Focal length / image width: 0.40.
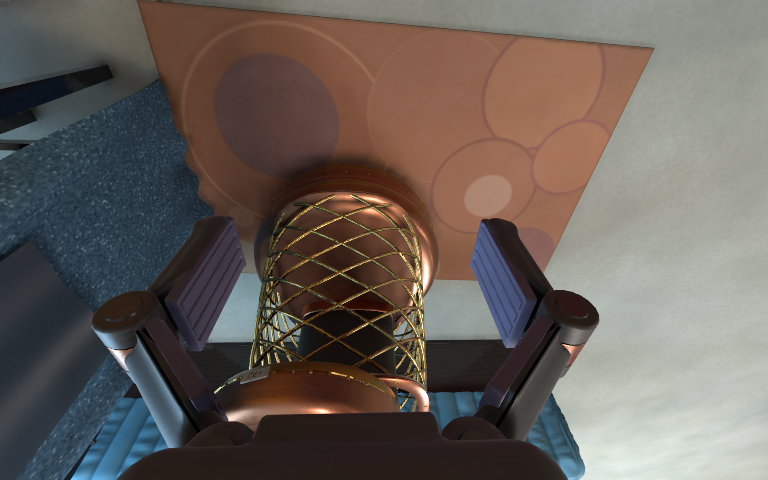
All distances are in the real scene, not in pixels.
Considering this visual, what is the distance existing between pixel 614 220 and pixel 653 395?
1.434 meters

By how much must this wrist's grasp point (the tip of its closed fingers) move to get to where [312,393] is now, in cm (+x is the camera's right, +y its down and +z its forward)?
(-9.6, 22.7, 35.0)

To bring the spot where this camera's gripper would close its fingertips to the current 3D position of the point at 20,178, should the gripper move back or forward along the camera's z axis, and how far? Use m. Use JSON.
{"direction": "forward", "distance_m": 0.331}

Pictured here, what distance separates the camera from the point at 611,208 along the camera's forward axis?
1106 mm

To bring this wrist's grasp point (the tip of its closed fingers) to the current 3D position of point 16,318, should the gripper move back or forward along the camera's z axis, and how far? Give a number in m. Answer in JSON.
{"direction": "forward", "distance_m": 0.320}

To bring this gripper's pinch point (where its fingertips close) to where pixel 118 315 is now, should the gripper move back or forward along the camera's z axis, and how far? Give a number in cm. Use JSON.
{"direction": "back", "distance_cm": 5.2}

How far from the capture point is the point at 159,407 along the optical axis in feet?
0.245

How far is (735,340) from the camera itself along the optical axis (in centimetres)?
159.2

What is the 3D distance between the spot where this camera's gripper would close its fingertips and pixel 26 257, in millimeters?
598

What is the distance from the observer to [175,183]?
0.854 metres

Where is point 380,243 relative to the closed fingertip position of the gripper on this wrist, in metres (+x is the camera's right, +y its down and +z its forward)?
(0.000, 0.009, 0.764)

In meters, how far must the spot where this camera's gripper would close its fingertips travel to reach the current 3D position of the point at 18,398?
0.633

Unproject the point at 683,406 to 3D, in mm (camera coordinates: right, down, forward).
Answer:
(1812, 1007, 1981)

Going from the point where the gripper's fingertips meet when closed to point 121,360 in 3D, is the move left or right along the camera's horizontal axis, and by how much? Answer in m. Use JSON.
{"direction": "left", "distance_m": 0.061}

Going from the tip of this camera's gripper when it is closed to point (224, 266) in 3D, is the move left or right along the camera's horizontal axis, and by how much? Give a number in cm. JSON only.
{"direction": "left", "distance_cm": 4.8}

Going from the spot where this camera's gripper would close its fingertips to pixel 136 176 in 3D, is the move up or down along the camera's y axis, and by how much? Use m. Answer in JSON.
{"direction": "up", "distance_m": 0.138}

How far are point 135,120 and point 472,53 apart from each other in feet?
2.586

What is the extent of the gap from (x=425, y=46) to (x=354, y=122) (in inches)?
10.07

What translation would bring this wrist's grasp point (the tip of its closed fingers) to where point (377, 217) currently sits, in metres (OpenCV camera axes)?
(-0.007, -0.059, 0.714)

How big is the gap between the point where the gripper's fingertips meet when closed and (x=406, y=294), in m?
0.907
